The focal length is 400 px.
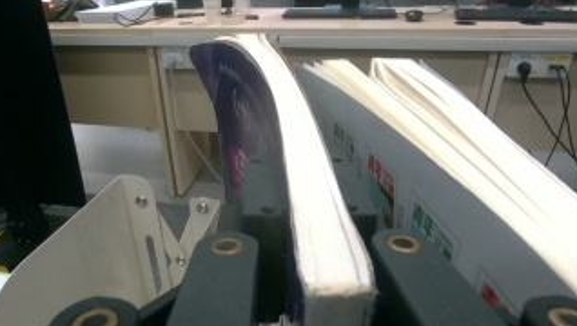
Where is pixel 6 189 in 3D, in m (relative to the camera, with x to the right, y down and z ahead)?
(-0.983, 0.092, 1.295)

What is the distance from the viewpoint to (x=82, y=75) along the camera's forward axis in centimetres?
151.7

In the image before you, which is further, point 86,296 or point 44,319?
point 86,296

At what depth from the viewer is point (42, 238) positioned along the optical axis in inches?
56.53

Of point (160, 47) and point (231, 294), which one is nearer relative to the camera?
point (231, 294)

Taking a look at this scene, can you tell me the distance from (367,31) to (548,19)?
60.6cm

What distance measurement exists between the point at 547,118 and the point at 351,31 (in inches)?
27.98

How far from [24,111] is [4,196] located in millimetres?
340

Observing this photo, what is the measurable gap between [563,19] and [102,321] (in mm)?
1682

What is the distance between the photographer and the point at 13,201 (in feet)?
4.33

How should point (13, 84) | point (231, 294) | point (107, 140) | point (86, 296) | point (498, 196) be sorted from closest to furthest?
1. point (231, 294)
2. point (498, 196)
3. point (86, 296)
4. point (13, 84)
5. point (107, 140)

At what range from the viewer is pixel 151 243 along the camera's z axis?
308 mm

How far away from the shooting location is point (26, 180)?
1328 mm

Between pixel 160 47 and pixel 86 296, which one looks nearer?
pixel 86 296

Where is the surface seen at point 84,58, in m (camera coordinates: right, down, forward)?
(-0.803, -0.411, 1.482)

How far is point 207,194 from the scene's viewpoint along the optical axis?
1.77 metres

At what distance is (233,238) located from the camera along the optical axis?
73mm

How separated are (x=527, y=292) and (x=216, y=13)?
156.2cm

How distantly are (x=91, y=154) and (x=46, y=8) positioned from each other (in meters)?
0.82

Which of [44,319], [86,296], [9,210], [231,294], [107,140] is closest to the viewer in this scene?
[231,294]

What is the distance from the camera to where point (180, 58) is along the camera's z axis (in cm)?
143.8

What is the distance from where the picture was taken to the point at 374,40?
1.32 meters

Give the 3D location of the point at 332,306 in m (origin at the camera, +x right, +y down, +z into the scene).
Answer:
(0.007, 0.022, 0.062)
